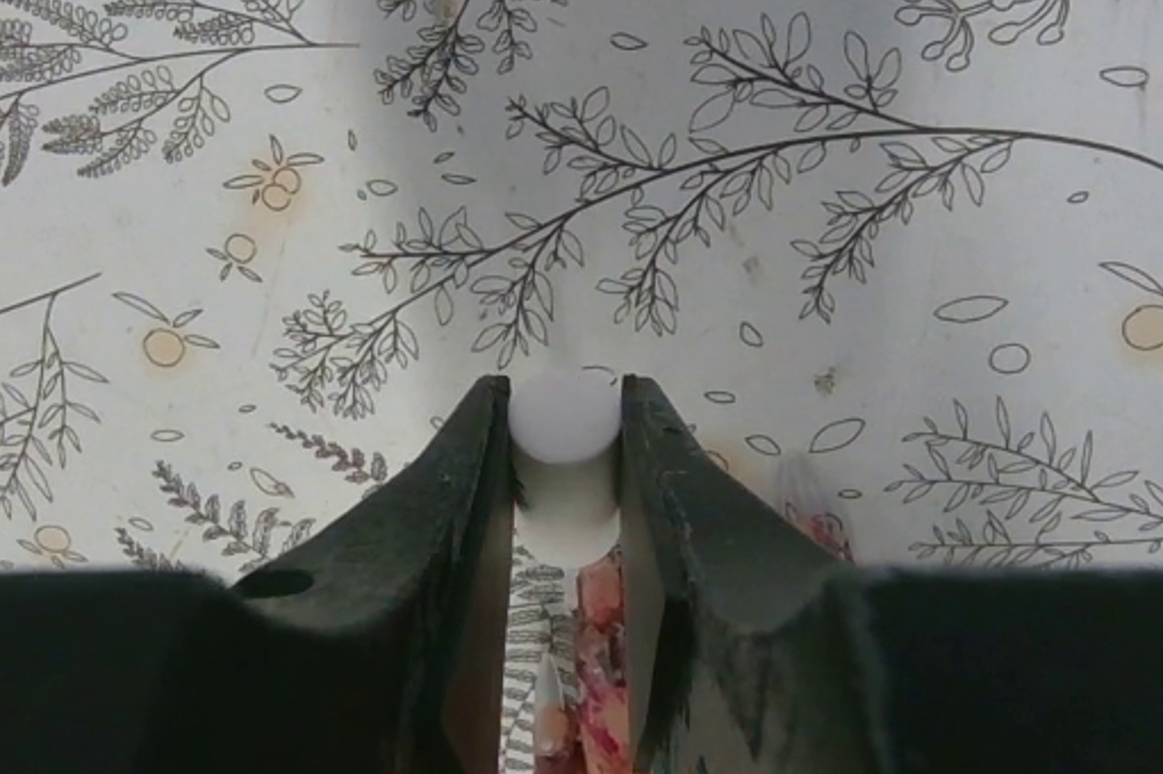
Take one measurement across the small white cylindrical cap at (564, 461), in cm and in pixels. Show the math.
True size ≈ 2.7 cm
Opposite edges: (564, 372), (564, 565)
Size in the image = 565 - 372 = 193 px
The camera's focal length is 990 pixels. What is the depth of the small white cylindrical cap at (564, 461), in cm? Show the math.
Depth = focal length × true size / size in the image = 990 × 2.7 / 193 = 13.8 cm
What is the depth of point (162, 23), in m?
0.171
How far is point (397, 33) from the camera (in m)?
0.165
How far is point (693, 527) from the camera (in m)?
0.087
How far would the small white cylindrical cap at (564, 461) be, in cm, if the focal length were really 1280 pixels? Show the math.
Depth = focal length × true size / size in the image = 1280 × 2.7 / 193 = 17.9 cm
